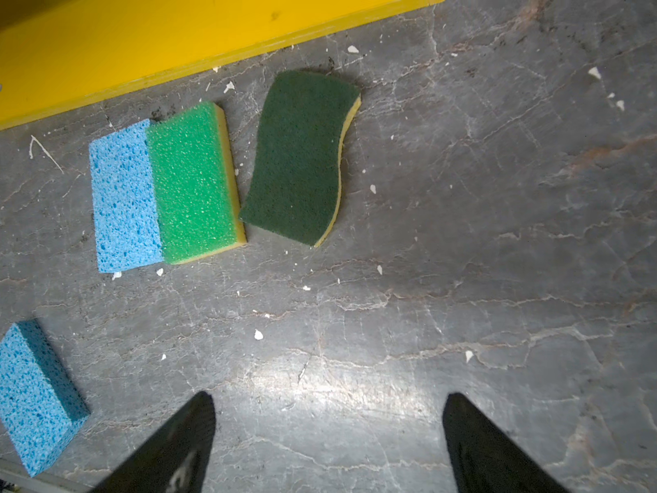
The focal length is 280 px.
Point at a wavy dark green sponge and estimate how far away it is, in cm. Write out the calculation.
Position in the image: (313, 103)
Edges: (284, 236), (318, 74)
Span in pixels = sqrt((318 - 284)^2 + (236 - 74)^2) = 166 px
Actual span ≈ 11.2 cm
Depth = focal length * actual span / span in pixels = 280 * 11.2 / 166 = 18.9 cm
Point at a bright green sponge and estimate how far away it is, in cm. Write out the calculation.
Position in the image: (201, 226)
Edges: (181, 113), (205, 256)
Span in pixels = sqrt((205 - 181)^2 + (256 - 113)^2) = 145 px
Actual span ≈ 11.5 cm
Depth = focal length * actual span / span in pixels = 280 * 11.5 / 145 = 22.2 cm
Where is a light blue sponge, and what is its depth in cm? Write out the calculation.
Position in the image: (124, 197)
Edges: (118, 131), (130, 268)
Span in pixels = sqrt((130 - 118)^2 + (268 - 131)^2) = 138 px
Actual span ≈ 12.1 cm
Depth = focal length * actual span / span in pixels = 280 * 12.1 / 138 = 24.6 cm
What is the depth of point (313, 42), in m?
0.226
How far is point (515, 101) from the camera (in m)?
0.185
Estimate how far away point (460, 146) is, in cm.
19.3
